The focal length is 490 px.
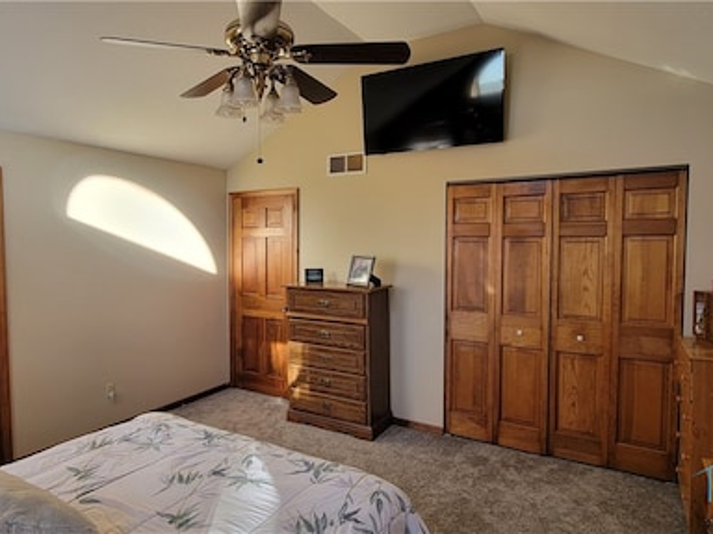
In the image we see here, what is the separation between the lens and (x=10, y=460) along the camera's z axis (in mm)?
2963

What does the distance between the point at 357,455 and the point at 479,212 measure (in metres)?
1.95

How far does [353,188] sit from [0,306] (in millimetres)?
2720

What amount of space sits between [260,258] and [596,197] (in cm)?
278

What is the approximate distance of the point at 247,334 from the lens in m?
4.78

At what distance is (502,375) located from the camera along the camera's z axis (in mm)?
3712

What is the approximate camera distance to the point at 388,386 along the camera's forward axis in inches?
159

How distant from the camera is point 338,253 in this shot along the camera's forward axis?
420cm

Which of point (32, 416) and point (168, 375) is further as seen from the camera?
point (168, 375)

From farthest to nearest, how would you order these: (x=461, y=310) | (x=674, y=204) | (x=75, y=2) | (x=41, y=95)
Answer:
(x=461, y=310) → (x=674, y=204) → (x=41, y=95) → (x=75, y=2)

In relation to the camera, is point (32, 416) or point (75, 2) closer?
point (75, 2)

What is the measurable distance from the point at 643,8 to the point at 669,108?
3.81 feet

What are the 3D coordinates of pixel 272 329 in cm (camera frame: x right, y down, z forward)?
(-83, 60, 463)

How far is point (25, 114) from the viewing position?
283 centimetres

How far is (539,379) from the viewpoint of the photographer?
361 cm

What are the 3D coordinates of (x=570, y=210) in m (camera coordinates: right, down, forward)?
(1.40, -0.38, 3.47)

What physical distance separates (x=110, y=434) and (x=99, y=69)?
82.3 inches

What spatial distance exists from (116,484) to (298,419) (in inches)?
94.2

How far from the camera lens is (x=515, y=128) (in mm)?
3534

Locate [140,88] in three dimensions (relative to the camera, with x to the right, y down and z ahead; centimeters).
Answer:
(-143, -118, 306)

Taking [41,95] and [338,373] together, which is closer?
[41,95]

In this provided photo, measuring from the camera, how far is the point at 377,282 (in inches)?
152

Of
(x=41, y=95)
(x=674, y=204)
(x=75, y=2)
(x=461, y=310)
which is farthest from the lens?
(x=461, y=310)
